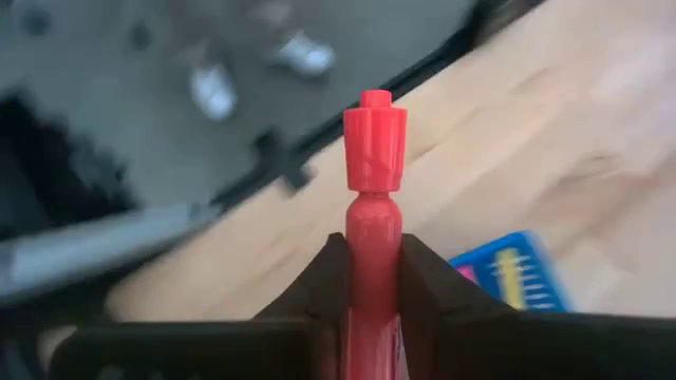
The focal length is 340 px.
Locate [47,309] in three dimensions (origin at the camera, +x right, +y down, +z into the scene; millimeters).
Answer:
(-176, 72, 207)

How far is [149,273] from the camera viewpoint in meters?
0.266

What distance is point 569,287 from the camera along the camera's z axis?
282mm

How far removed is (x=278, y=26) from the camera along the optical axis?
332mm

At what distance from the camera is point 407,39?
0.336 m

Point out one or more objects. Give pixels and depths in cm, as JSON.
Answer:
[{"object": "red marker", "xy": [375, 179], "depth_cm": 9.3}]

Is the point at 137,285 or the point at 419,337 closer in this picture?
the point at 419,337

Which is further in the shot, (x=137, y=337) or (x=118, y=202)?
(x=118, y=202)

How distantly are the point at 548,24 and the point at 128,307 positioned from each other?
47.4 cm

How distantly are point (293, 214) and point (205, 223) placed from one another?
71 millimetres

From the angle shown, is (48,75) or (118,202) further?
(48,75)

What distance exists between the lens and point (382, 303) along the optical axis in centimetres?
9.3

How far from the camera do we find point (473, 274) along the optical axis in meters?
0.233

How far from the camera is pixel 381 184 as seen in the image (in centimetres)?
9.3

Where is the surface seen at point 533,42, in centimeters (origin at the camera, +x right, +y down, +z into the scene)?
(20.5, -15.3, 34.7)

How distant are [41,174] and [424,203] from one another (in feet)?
1.056

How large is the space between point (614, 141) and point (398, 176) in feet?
1.109

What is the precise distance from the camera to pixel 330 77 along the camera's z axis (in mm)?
320
